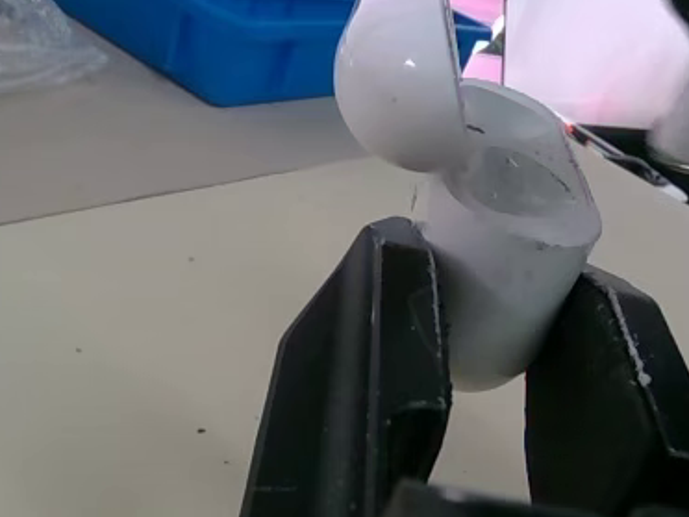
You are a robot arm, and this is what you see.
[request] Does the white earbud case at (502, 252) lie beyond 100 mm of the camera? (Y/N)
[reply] N
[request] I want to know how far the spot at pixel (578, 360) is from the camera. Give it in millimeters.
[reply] 74
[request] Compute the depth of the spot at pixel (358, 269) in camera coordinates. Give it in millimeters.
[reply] 75
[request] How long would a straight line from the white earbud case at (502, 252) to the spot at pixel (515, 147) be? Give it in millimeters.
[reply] 14
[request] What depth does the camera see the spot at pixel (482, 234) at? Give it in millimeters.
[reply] 76
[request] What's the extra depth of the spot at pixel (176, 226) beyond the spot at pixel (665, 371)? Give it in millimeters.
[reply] 260
